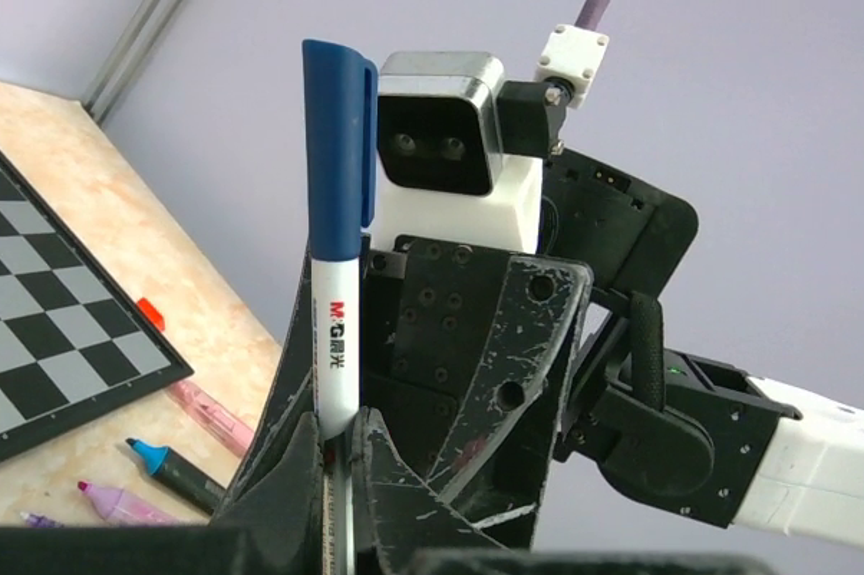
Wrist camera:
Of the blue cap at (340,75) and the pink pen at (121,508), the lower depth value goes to the blue cap.
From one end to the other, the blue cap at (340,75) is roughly 4.0 cm.
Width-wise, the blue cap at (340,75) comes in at 1.4 cm.
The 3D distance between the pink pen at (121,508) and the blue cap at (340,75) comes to 32.8 cm.
